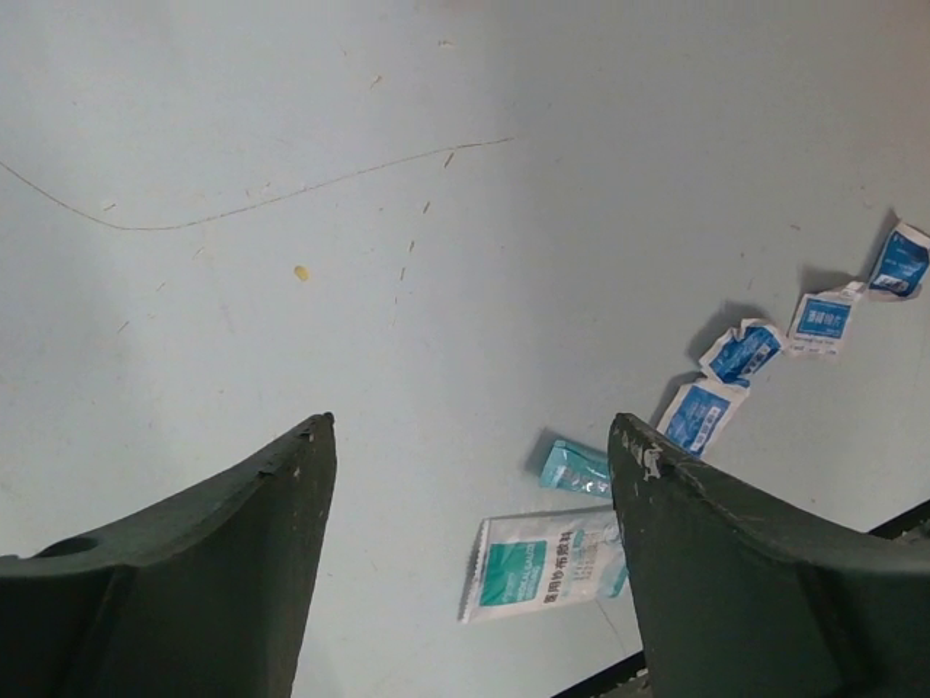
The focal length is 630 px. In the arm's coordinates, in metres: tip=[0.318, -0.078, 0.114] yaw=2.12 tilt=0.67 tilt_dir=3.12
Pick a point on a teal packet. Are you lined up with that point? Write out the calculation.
Teal packet: at (577, 466)
Where the gripper would land if lowered vertically: (365, 320)
Gap right in the picture: about 0.100 m
Gap up in the picture: about -0.085 m
Picture right, in the arm's axes = (cos(yaw), sin(yaw)) = (cos(2.12), sin(2.12)) = (-0.522, 0.853)
Picture up, in the arm's axes = (-sin(yaw), cos(yaw)) = (-0.853, -0.522)
Move = gap right * picture right + gap up * picture up = 0.100 * (-0.522, 0.853) + (-0.085) * (-0.853, -0.522) = (0.020, 0.130) m
Goal = tip + move = (0.318, -0.078) + (0.020, 0.130) = (0.338, 0.052) m
Length of the move = sqrt(0.020^2 + 0.130^2) = 0.132 m
Lined up (within 0.02 m)? 0.132 >= 0.02, so no
